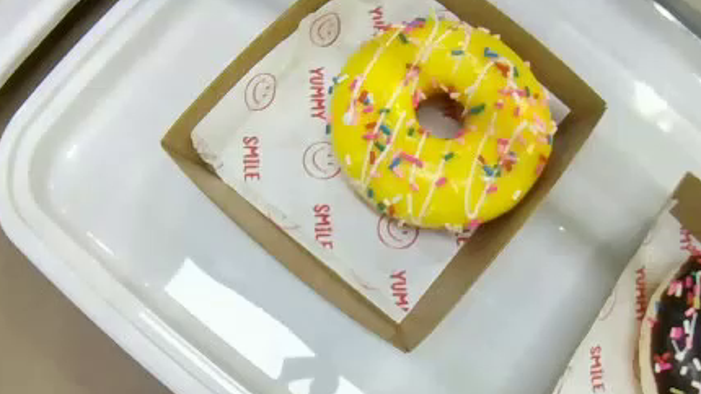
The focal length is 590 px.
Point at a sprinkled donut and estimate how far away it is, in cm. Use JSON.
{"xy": [431, 181], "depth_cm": 22.5}
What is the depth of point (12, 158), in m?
0.22
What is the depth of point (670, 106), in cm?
27.7
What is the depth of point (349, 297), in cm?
23.9
